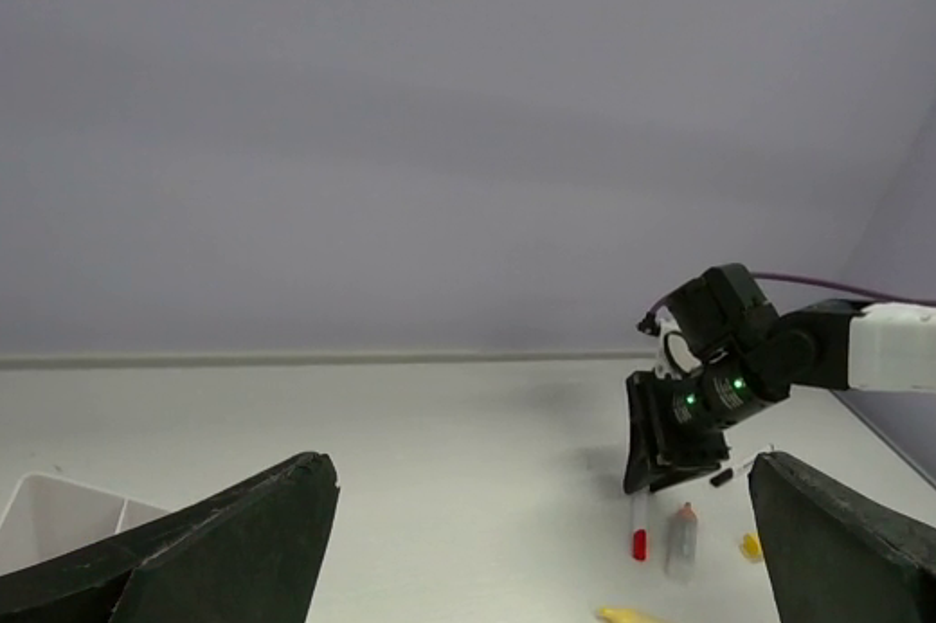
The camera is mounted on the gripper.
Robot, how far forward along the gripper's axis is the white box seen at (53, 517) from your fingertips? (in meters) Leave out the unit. 0.111
